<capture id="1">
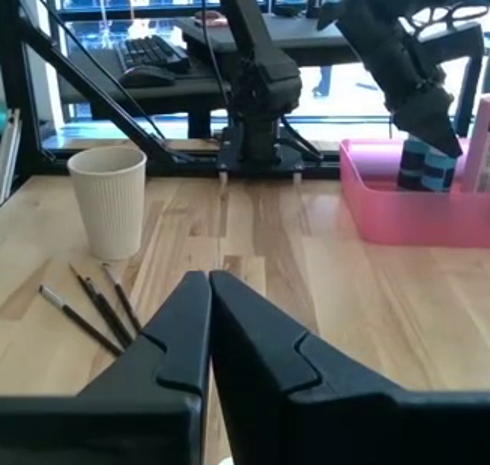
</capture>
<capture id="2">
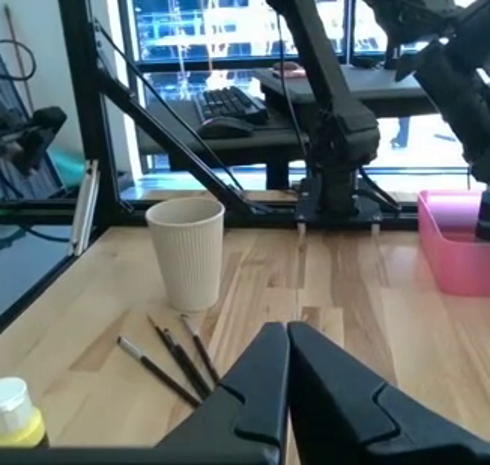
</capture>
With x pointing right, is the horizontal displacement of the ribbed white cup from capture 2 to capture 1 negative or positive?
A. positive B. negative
B
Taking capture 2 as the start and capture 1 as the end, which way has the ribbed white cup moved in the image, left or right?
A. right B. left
B
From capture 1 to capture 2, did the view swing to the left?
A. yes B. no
A
